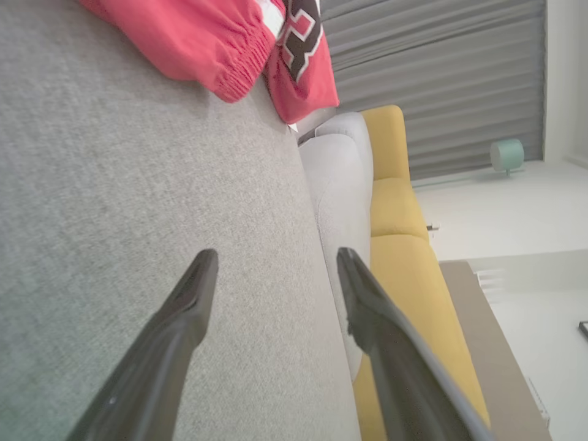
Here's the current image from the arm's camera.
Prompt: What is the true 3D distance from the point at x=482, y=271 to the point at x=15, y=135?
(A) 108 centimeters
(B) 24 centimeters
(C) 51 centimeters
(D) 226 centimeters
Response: D

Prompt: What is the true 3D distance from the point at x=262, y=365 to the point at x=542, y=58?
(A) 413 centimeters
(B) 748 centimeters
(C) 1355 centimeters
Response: A

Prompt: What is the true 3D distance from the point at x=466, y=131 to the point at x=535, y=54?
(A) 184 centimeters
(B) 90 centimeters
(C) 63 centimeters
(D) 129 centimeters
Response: B

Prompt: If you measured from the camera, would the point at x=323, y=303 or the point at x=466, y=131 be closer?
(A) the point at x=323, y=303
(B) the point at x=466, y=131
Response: A

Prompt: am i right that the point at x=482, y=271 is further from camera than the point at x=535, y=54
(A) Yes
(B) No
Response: B

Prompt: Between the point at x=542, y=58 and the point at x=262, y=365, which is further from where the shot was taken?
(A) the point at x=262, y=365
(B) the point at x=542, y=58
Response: B

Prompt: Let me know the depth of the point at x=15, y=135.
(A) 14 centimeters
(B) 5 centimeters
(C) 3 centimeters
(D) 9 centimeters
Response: D

